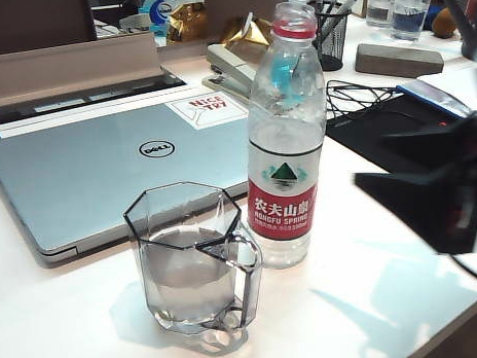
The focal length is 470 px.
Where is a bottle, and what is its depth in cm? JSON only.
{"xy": [288, 94], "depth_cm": 34.1}
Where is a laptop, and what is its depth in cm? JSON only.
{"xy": [70, 178], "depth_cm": 49.4}
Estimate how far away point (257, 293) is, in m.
0.384
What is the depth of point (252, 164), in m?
0.389
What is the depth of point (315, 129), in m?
0.365
